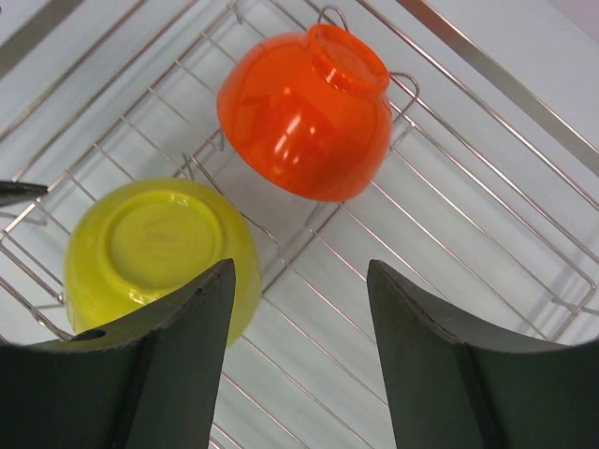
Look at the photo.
Toward the yellow bowl seen at (154, 233), the orange bowl seen at (304, 109) must move in the image in this vertical direction: down.
The dish rack seen at (473, 203) is the target; the vertical direction the orange bowl seen at (304, 109) needs to travel in the image is down.
In terms of distance from the viewer, the dish rack seen at (473, 203) is, compared with the yellow bowl seen at (154, 233), farther.
Moving the yellow bowl seen at (154, 233) over to the orange bowl seen at (304, 109) requires a horizontal shift in the frame to the right.
versus the orange bowl seen at (304, 109), the dish rack seen at (473, 203) in camera depth: farther
The yellow bowl seen at (154, 233) sits, compared with the dish rack seen at (473, 203), to the left in the photo.
